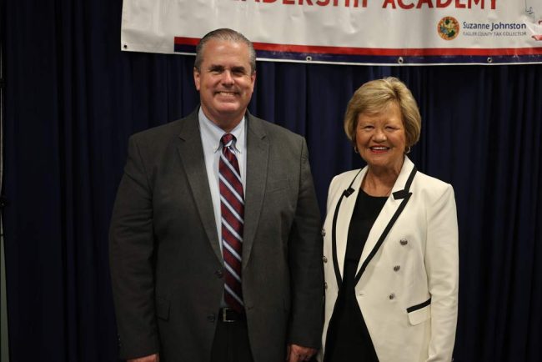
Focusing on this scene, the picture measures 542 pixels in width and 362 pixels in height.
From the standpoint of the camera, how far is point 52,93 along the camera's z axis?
2371 mm

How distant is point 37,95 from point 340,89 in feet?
4.61

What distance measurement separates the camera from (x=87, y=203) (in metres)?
2.42

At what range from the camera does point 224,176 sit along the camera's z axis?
1.82 meters

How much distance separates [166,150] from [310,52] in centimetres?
101

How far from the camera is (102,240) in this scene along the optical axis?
248 cm

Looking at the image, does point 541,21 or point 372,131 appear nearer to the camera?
point 372,131

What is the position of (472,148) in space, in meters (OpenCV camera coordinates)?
(1.02, -0.16, 2.71)

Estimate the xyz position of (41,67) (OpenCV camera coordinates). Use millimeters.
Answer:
(-1017, -504, 2371)

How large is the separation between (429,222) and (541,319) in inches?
56.9

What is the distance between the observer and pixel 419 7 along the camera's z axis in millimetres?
2557

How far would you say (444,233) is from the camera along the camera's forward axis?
176 centimetres

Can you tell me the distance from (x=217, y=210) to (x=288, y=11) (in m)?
1.15

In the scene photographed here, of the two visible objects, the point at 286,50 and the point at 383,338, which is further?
the point at 286,50

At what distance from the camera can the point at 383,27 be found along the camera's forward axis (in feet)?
8.35

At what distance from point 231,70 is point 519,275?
1.88 meters

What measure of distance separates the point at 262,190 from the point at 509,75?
160 cm

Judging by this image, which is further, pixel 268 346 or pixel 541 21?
pixel 541 21

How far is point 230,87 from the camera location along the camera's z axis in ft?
5.83

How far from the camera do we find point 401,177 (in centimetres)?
184

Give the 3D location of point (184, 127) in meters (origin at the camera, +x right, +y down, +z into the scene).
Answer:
(-0.30, -0.19, 1.88)
